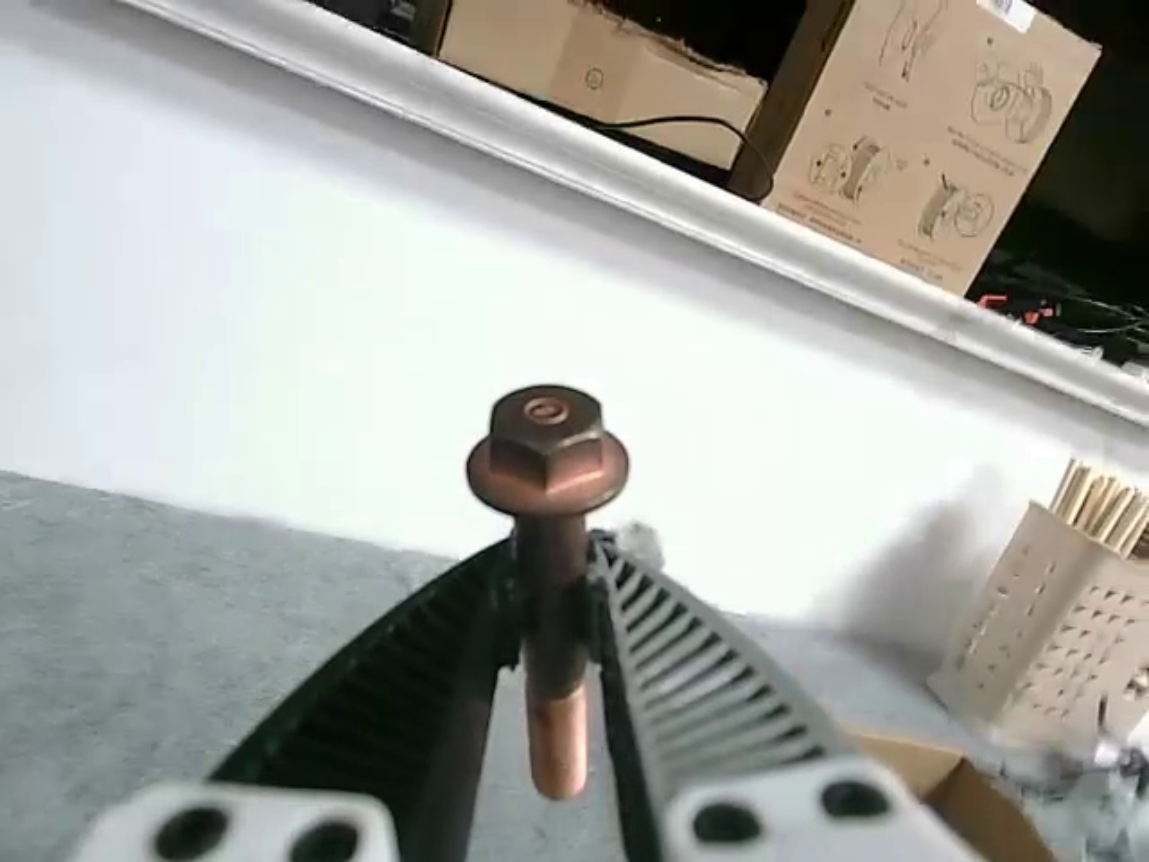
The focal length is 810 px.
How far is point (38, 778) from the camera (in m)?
0.26
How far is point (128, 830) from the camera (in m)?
0.07
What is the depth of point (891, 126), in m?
0.46
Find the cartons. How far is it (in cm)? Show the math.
Pixel: (905, 126)
Edges: (787, 53), (1034, 173)
Size in the image = √((1034 − 787)² + (173 − 53)²) = 275 px
Physical size ≈ 16.7 cm
Depth = focal length × physical size / size in the image = 810 × 16.7 / 275 = 49.2 cm
